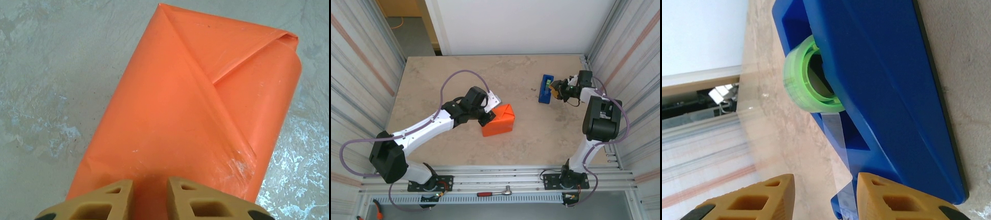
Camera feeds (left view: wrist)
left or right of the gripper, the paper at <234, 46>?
right
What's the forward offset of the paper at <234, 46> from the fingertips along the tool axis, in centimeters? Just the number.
3.6
